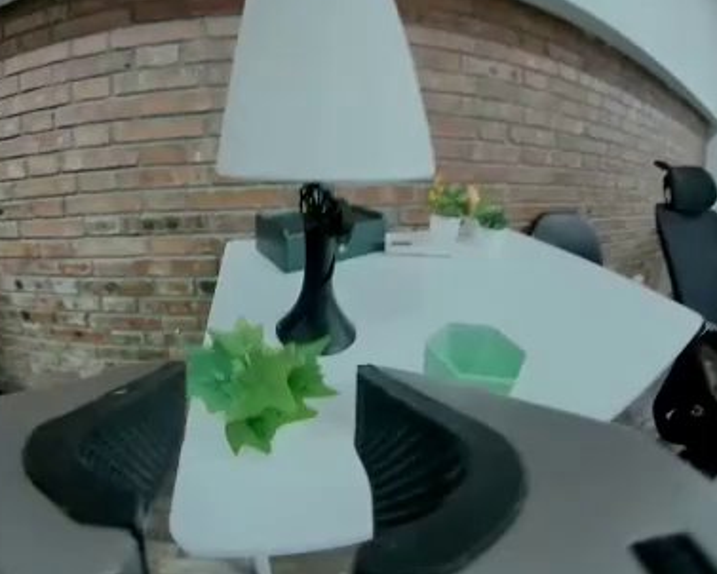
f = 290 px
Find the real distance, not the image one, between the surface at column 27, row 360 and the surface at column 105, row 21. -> 115.5 cm
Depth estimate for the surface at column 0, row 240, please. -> 43.1 cm
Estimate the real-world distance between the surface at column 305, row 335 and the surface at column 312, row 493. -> 16.8 cm
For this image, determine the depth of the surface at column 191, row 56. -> 44.3 cm
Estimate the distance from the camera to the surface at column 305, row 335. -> 33.1 cm
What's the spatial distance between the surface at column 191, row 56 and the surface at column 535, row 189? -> 108.8 cm
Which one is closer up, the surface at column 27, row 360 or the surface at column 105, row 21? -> the surface at column 105, row 21
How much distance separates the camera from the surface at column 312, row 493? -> 19.6 cm
